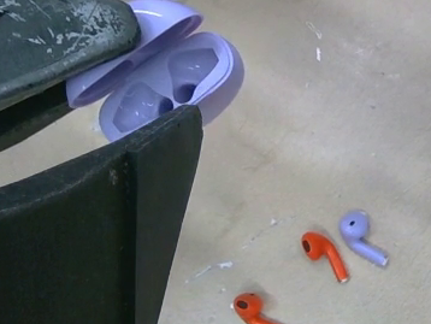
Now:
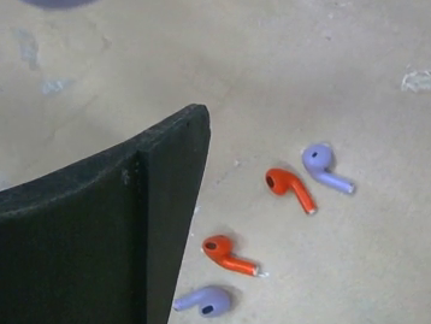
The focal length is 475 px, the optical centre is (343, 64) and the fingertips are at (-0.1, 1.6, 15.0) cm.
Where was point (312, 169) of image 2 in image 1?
[348, 237]
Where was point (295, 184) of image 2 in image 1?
[330, 251]
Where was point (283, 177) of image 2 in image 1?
[319, 242]
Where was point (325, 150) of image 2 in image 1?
[362, 219]
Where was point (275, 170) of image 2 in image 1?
[311, 234]
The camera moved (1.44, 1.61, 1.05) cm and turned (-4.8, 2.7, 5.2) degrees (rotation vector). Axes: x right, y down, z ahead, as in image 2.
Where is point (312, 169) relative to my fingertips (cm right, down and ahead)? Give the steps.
Match in image 1: (348, 237)
Lens distortion: small
Without the rotation = (348, 237) rotated by (4.8, -2.7, -5.2) degrees = (339, 193)
Disparity in x = 339 − 312 = 27 px
Pixels from centre = 339 − 343 = -4 px
Depth = (focal length × move right − pixels from centre × move ahead) / disparity = (475 × 1.44 − (-4) × 1.05) / 27 = (684 − (-4.2)) / 27 = 688.2 / 27 = 25.5 cm
Right of the camera = (x − centre x) × depth / focal length = (312 − 343) × 25.5 / 475 = -1.7 cm
Down from the camera = (y − centre y) × depth / focal length = (169 − 64) × 25.5 / 475 = 5.6 cm
Offset = (right, down, depth) − fingertips = (-1.7, 5.6, 25.5) − (-0.1, 1.6, 15.0) = (-1.6, 4.0, 10.5) cm
Between the fingers? no
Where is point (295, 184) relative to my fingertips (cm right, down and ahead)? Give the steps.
Match in image 1: (330, 251)
Lens distortion: small
Without the rotation = (330, 251) rotated by (4.8, -2.7, -5.2) degrees = (323, 208)
Disparity in x = 323 − 295 = 28 px
Pixels from centre = 323 − 343 = -20 px
Depth = (focal length × move right − pixels from centre × move ahead) / disparity = (475 × 1.44 − (-20) × 1.05) / 28 = (684 − (-21)) / 28 = 705 / 28 = 25.2 cm
Right of the camera = (x − centre x) × depth / focal length = (295 − 343) × 25.2 / 475 = -2.5 cm
Down from the camera = (y − centre y) × depth / focal length = (184 − 64) × 25.2 / 475 = 6.4 cm
Offset = (right, down, depth) − fingertips = (-2.5, 6.4, 25.2) − (-0.1, 1.6, 15.0) = (-2.4, 4.8, 10.2) cm
Between the fingers? no
